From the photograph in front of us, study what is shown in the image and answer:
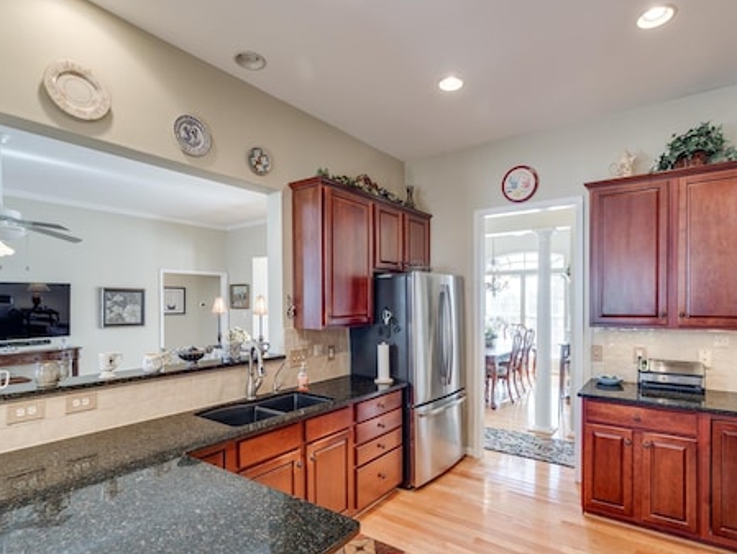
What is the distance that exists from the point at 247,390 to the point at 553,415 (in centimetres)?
390

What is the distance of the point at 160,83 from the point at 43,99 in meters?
0.60

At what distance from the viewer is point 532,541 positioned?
2425 millimetres

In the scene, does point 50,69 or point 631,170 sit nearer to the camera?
point 50,69

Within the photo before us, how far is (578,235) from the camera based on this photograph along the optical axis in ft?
11.0

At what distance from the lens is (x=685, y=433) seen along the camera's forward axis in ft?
7.54

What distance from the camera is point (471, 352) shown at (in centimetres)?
387

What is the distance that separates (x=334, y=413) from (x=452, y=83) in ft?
7.69

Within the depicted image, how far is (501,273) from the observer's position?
28.5 ft

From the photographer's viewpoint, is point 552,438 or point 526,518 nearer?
point 526,518

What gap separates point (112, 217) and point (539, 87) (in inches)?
248

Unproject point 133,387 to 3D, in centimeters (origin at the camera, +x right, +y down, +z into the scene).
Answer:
(-124, 59, 225)

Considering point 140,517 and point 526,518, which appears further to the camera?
point 526,518

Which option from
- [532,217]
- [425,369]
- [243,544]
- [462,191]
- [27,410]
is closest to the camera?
[243,544]

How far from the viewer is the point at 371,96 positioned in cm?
306

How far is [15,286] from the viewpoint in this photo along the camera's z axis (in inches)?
222

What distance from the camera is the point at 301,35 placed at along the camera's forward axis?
7.85ft

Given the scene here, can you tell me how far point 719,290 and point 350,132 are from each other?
119 inches

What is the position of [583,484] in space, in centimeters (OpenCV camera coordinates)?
(152, 146, 267)

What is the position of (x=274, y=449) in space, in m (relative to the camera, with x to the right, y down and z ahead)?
(-0.51, 0.96, 2.25)

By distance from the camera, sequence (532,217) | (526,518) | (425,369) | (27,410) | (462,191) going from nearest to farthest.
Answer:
(27,410) < (526,518) < (425,369) < (462,191) < (532,217)

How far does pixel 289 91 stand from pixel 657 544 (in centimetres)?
384

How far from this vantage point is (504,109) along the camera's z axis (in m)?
3.18
